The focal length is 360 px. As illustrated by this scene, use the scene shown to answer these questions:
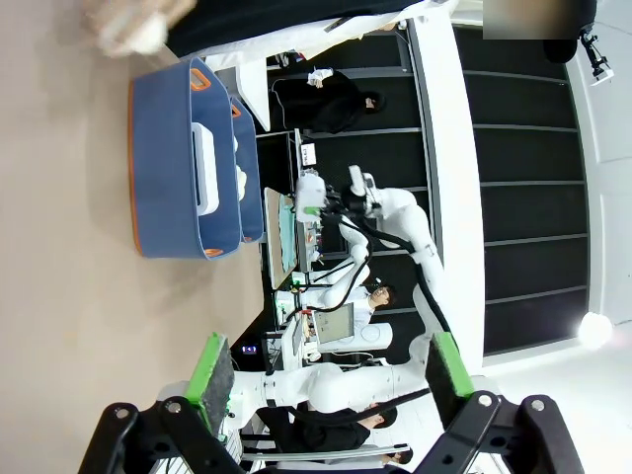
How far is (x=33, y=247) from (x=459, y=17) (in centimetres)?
540.8

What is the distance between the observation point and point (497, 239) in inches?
165.96

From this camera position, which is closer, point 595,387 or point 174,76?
point 174,76

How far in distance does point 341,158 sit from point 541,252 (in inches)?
118.85

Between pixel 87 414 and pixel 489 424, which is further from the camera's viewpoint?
pixel 87 414

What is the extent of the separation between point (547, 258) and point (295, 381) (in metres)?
4.394

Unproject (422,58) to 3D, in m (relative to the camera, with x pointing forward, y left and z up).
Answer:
(4.145, -1.322, 2.627)

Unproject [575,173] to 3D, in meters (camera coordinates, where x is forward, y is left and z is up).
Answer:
(3.928, -3.437, 1.119)

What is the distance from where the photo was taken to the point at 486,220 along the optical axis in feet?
13.832

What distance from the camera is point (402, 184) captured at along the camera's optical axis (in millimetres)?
4670

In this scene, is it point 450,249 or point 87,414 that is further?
point 450,249

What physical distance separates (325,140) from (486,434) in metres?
4.967

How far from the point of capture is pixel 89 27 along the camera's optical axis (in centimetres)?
29.9

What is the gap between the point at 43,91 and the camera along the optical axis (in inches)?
9.61

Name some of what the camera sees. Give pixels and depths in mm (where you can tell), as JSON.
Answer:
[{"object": "basket", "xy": [163, 158], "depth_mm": 413}, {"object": "clock", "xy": [202, 168]}]

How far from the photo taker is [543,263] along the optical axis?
413.5 centimetres

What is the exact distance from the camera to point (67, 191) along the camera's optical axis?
296 millimetres

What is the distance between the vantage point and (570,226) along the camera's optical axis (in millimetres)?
4022
